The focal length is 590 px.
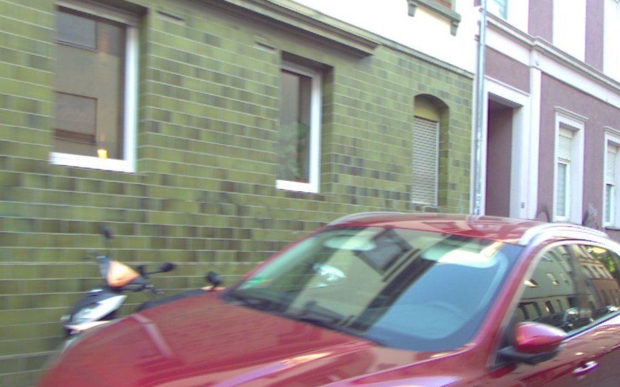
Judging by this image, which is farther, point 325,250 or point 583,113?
point 583,113

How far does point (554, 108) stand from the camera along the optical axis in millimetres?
12443

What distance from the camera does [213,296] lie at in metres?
3.29

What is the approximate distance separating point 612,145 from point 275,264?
45.3 ft

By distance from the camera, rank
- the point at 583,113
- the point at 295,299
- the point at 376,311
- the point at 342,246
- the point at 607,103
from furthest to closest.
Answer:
the point at 607,103 → the point at 583,113 → the point at 376,311 → the point at 342,246 → the point at 295,299

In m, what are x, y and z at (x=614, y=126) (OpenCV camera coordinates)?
(6.90, -1.42, 14.70)

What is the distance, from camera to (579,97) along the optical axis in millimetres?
13511

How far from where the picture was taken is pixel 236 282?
11.4 ft

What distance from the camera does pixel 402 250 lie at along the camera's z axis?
3.21 metres

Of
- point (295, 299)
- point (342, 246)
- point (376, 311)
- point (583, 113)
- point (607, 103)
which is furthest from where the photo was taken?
point (607, 103)

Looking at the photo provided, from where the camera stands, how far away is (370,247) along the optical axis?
328 centimetres

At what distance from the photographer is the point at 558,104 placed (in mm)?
12490

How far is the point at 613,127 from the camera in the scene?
14.7 m

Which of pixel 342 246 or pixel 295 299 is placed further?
pixel 342 246

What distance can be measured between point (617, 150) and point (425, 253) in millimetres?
13913

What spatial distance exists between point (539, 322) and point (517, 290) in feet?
5.25

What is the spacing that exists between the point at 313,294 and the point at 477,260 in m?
0.84

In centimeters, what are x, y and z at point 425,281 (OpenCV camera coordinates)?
(70, 53, 371)

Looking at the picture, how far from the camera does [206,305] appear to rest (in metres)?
3.05

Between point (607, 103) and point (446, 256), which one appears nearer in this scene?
point (446, 256)

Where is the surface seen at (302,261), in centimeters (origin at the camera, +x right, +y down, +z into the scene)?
(-5, 42, 373)

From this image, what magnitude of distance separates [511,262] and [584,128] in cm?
1189

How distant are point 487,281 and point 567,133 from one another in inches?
455
